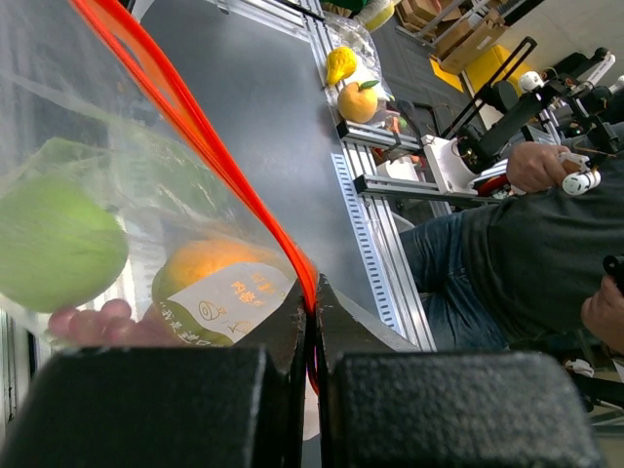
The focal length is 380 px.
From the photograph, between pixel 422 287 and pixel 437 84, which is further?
pixel 437 84

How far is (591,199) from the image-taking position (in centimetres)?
82.6

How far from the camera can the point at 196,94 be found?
22.25 inches

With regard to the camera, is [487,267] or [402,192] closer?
[402,192]

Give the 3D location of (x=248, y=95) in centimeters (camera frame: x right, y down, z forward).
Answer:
(-11.3, -23.7, 63.5)

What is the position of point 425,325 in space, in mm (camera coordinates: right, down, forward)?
(203, 162, 700)

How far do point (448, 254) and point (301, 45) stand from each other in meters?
0.629

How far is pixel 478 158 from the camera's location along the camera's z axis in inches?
33.58

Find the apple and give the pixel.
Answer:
(54, 255)

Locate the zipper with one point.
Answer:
(195, 136)

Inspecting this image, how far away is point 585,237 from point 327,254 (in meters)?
0.597

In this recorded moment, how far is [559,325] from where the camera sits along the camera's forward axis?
91.1 cm

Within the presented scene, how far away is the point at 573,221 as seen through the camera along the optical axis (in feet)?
2.718

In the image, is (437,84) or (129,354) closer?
(129,354)

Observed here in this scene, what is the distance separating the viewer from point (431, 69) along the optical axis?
11.569 ft

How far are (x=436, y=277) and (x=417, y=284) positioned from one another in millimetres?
55

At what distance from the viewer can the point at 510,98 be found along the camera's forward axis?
2494 mm

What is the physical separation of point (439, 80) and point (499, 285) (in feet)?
10.289

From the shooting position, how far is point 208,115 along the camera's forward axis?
56.5cm
